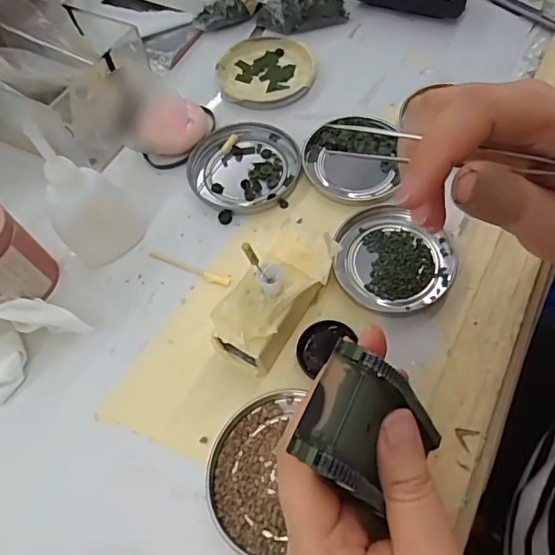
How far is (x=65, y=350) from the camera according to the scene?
0.33 meters

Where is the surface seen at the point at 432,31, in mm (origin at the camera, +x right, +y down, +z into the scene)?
(141, -225, 436)

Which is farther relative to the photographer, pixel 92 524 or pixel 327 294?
pixel 327 294

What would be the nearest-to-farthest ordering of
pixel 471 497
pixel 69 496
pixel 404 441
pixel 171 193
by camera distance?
1. pixel 404 441
2. pixel 471 497
3. pixel 69 496
4. pixel 171 193

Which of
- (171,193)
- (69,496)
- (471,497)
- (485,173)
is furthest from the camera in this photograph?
(171,193)

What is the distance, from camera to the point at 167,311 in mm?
336

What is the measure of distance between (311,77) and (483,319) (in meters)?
0.24

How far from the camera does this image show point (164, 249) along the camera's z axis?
356 mm

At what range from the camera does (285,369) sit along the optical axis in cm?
30.5

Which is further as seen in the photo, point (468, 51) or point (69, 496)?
point (468, 51)

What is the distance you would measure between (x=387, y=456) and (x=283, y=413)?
10.9 centimetres

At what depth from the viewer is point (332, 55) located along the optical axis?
420 mm

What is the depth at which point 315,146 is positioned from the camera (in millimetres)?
383

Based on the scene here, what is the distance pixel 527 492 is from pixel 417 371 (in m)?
0.14

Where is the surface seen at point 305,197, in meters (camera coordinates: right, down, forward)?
(0.021, -0.057, 0.361)

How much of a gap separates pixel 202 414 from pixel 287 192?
0.16 meters

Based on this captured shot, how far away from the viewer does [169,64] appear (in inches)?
17.29

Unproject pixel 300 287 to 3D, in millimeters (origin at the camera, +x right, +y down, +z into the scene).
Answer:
(14, 5, 297)

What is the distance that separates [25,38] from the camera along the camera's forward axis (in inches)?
15.76

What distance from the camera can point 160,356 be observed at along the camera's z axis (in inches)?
12.71

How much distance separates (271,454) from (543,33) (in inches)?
16.26

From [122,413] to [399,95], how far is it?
0.982 ft

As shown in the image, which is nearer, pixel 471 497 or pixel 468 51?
pixel 471 497
